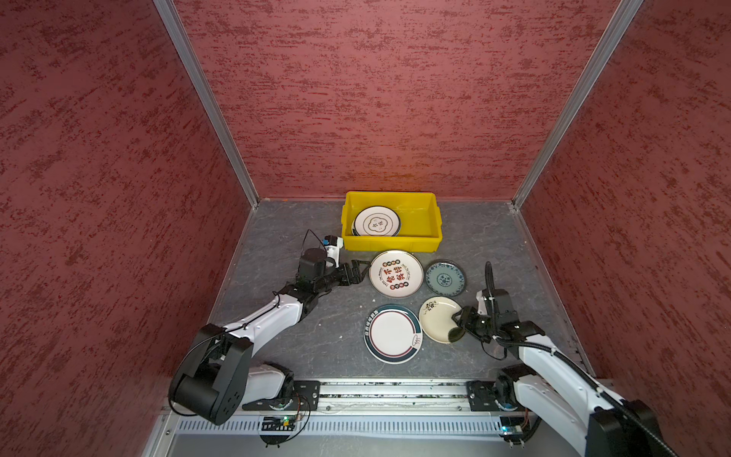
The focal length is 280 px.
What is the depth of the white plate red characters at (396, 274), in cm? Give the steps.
Real size ≈ 18.5 cm
Edge pixels: (396, 249), (396, 298)
Size in pixels = 298 - 249 = 49 px
Distance from the camera = focal length · real size / size in pixels = 280 · 18.5 / 49 = 105.7 cm
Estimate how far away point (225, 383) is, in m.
0.42
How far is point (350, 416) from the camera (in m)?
0.72
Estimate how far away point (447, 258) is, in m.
1.06
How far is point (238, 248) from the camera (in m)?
1.14
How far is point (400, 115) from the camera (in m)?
0.96
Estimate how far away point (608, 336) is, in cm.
79.9
